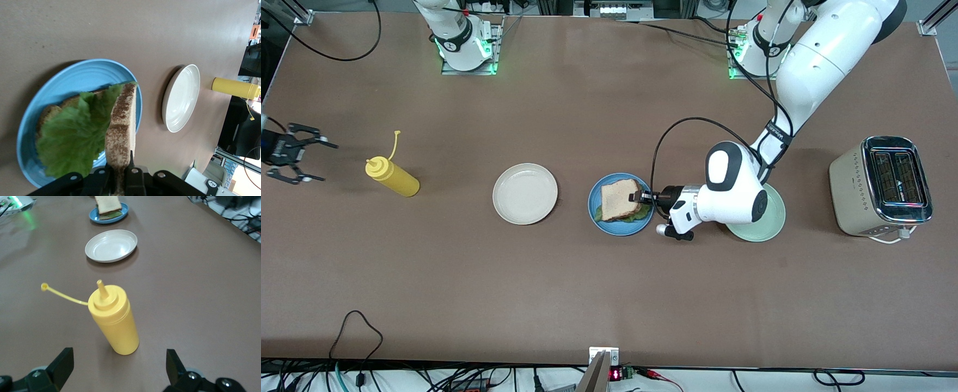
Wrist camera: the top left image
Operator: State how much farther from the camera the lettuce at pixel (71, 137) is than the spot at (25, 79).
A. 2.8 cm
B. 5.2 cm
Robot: A
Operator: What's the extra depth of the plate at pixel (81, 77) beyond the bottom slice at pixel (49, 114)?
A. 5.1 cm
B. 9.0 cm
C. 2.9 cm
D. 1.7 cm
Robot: C
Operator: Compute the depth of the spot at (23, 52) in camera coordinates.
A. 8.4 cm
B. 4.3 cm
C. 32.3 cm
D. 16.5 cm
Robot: D
